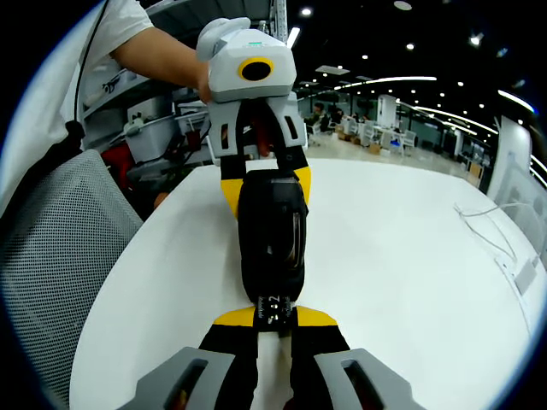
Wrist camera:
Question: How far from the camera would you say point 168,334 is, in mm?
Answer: Estimated at 98 millimeters.

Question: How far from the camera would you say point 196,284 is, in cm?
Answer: Close to 14.2 centimeters.

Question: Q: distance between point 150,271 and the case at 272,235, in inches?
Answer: Around 5.6 inches, point to point.

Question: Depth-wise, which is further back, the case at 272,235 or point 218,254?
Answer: The more distant is point 218,254.

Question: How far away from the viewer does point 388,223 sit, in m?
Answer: Somewhere near 0.215 meters.

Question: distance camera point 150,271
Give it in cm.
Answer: I'd say 15.0 centimeters.

